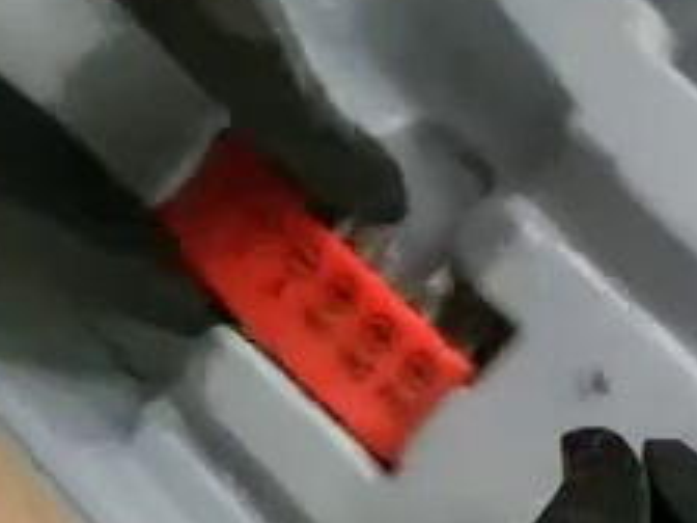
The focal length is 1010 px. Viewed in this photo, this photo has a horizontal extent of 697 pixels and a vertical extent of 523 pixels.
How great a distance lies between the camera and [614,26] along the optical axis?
0.134 metres

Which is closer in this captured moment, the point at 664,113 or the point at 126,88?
the point at 664,113

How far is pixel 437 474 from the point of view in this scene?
0.459 feet

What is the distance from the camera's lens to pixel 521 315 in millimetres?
139

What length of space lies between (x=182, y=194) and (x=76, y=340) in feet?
0.093

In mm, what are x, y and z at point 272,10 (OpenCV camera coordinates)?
(-9, -32, 137)

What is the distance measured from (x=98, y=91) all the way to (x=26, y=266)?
3.1cm

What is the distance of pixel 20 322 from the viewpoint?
0.170m

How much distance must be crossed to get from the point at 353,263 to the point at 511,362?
2.8 cm

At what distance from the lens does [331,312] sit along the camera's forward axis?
0.150 m

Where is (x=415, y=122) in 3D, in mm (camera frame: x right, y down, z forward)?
(11, -21, 153)

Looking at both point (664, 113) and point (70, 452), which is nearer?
point (664, 113)

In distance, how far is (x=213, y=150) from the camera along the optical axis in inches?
6.31

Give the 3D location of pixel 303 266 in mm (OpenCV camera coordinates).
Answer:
(-6, 1, 153)

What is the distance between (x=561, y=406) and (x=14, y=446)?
0.290ft

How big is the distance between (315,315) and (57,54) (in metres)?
0.057

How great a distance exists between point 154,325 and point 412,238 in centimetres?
4.1

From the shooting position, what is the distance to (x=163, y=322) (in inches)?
6.27

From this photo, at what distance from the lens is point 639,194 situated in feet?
0.436

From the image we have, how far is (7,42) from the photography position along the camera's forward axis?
16.7 centimetres
